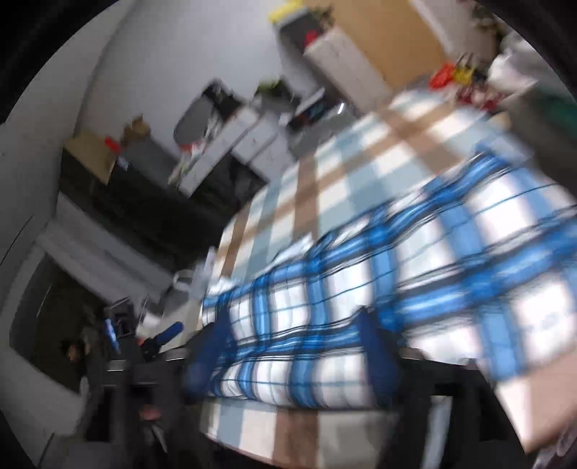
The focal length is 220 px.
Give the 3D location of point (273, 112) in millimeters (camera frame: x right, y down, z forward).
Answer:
(-164, -1055, 1488)

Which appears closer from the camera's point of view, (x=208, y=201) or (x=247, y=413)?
(x=247, y=413)

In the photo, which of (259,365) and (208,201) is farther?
(208,201)

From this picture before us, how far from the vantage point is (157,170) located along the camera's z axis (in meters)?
1.582

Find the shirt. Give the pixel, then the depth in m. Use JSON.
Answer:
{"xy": [432, 252], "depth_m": 0.143}

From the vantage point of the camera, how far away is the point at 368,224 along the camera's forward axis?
21.5 cm

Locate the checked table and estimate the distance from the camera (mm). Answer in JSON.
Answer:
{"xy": [324, 180], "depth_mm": 408}

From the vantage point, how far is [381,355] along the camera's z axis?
8.0 centimetres

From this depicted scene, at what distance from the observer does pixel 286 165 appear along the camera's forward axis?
1.524 meters

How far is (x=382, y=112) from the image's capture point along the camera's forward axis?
42.0 cm

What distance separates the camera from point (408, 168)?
26.5cm

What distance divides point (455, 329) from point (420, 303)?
3.3cm

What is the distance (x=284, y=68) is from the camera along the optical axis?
132.6 centimetres

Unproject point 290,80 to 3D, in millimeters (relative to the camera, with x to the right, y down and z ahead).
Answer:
(-37, -1332, 1402)

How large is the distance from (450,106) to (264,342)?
0.468 m

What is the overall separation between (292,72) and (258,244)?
1.652m

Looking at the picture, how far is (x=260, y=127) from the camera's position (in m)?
1.331

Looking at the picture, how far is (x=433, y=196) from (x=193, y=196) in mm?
1935

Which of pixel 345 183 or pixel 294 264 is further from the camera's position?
pixel 345 183
